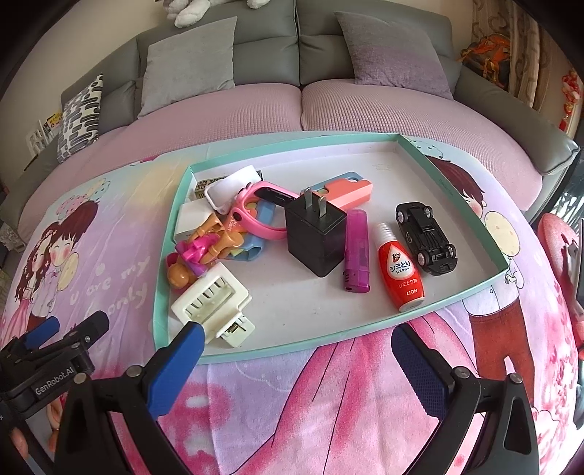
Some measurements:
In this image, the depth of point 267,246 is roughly 20 cm.
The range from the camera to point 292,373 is 14 cm.
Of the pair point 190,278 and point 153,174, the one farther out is point 153,174.
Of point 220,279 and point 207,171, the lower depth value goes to point 220,279.
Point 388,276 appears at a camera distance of 16 cm.
